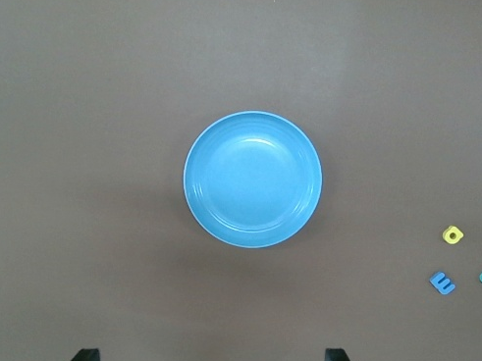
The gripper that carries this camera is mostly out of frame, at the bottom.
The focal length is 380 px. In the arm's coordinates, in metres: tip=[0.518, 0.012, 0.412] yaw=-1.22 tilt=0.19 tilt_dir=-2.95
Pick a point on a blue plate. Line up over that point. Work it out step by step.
Blue plate: pixel (252, 170)
Spot straight below the gripper: (238, 180)
Gap right in the picture ~ 0.020 m
Gap up in the picture ~ 0.015 m
Picture right, in the arm's axes = (cos(yaw), sin(yaw)) = (cos(-1.22), sin(-1.22)) = (0.344, -0.939)
Picture up, in the arm's axes = (-sin(yaw), cos(yaw)) = (0.939, 0.344)
Move = gap right * picture right + gap up * picture up = 0.020 * (0.344, -0.939) + 0.015 * (0.939, 0.344) = (0.021, -0.014) m
Target = tip + move = (0.518, 0.012) + (0.021, -0.014) = (0.539, -0.002) m
Length of the move = sqrt(0.021**2 + (-0.014)**2) = 0.025 m
Lined up before the move (within 0.02 m)? 0.025 >= 0.02, so no
